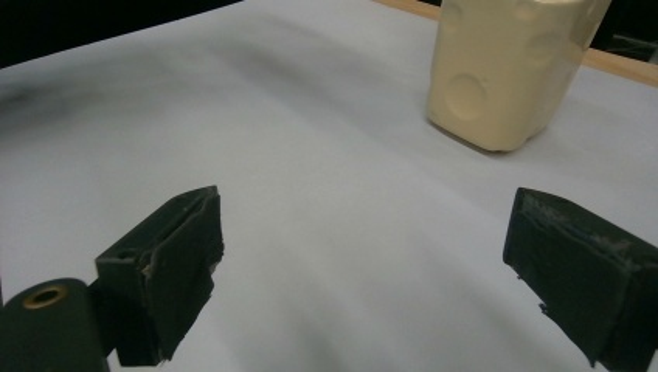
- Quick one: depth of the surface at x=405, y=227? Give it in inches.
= 8
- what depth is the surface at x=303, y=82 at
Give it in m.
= 0.35
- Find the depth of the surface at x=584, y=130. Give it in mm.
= 270
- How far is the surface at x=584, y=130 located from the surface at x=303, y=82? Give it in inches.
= 10
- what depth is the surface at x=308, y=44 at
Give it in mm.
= 416
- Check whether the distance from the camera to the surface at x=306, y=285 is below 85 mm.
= no
